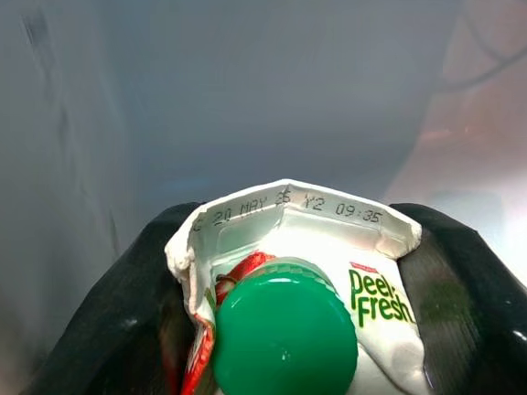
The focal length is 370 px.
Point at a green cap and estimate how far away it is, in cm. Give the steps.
Position in the image: (285, 333)
Edge pixels: (216, 328), (354, 328)
Apparent span = 354 - 216 = 138 px
Real span ≈ 2.4 cm
Depth = focal length × real span / apparent span = 370 × 2.4 / 138 = 6.4 cm
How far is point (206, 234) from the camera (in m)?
0.07
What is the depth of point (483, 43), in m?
0.31
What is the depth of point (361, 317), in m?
0.07
